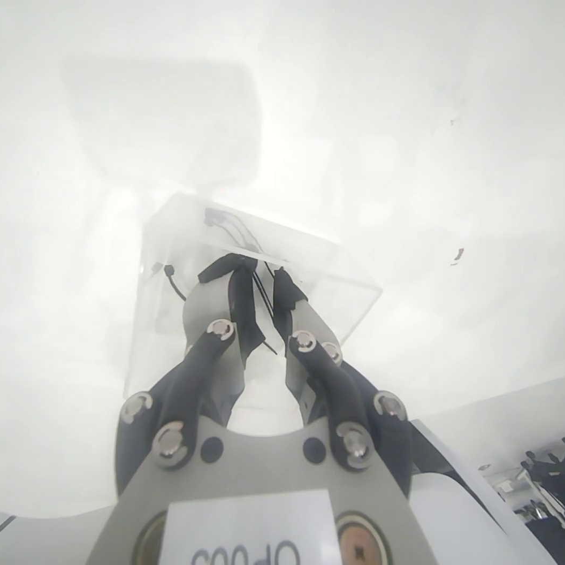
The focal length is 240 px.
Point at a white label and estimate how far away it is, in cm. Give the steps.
Location: (286, 528)
Edge pixels: (165, 527), (335, 527)
Size in pixels = 335 - 165 = 170 px
True size ≈ 3.3 cm
Distance from the camera = focal length * true size / size in pixels = 240 * 3.3 / 170 = 4.7 cm
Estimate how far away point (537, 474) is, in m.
2.98
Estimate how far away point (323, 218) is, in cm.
12.5
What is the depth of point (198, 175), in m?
0.11
